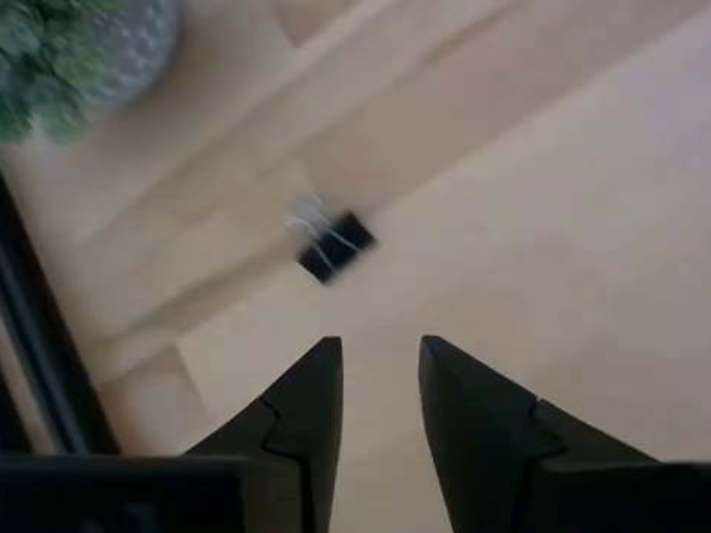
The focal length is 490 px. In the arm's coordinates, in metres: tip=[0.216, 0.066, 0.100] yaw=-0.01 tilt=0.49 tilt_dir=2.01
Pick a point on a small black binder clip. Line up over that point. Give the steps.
Small black binder clip: at (333, 245)
Where the gripper would land: (403, 337)
Offset right in the image ≈ -0.030 m
Offset up in the image ≈ 0.043 m
Image right, in the arm's axes = (cos(yaw), sin(yaw)) = (cos(-0.01), sin(-0.01)) = (1.000, -0.010)
Image up, in the arm's axes = (-sin(yaw), cos(yaw)) = (0.010, 1.000)
Move = offset right × image right + offset up × image up = -0.030 × (1.000, -0.010) + 0.043 × (0.010, 1.000) = (-0.030, 0.043) m
New position = tip + move = (0.216, 0.066) + (-0.030, 0.043) = (0.186, 0.109) m
Distance to move = √((-0.030)² + 0.043²) = 0.052 m
Lined up before moving (within 0.02 m)? 0.052 ≥ 0.02, so no
